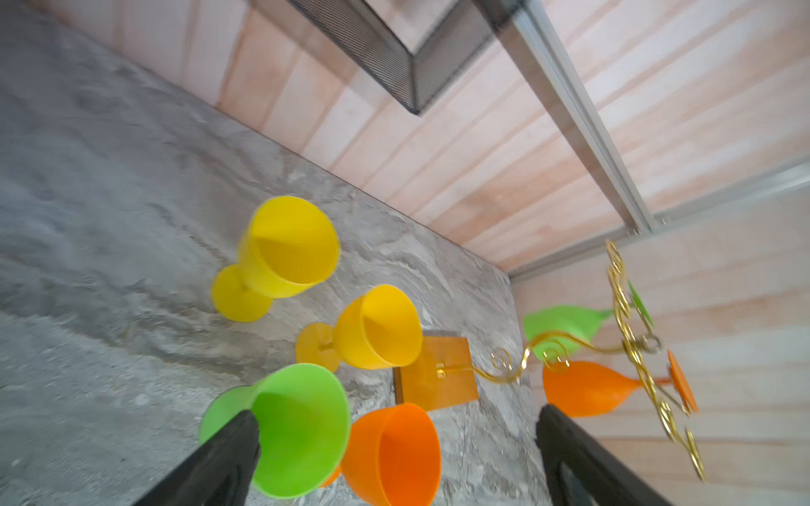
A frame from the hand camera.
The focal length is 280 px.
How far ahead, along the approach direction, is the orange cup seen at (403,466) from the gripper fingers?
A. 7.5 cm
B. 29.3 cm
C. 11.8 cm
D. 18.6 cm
C.
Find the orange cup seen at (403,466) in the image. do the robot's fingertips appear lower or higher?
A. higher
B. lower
A.
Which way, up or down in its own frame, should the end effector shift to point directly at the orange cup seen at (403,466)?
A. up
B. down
B.
